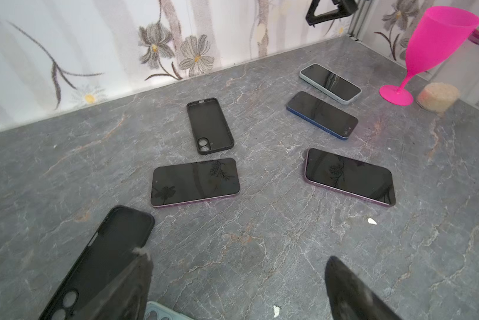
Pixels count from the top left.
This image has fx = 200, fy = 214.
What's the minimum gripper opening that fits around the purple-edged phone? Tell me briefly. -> Probably around 67 mm.
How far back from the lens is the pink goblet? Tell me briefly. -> About 365 mm.
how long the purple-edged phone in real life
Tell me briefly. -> Roughly 146 mm at its longest.
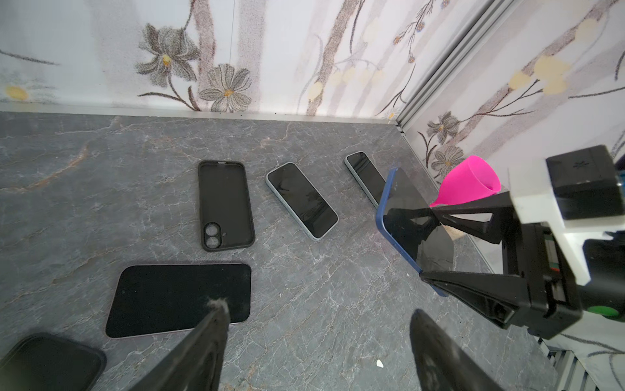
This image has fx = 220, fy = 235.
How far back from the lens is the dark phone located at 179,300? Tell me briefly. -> About 263 mm.
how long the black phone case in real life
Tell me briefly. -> Roughly 149 mm at its longest.
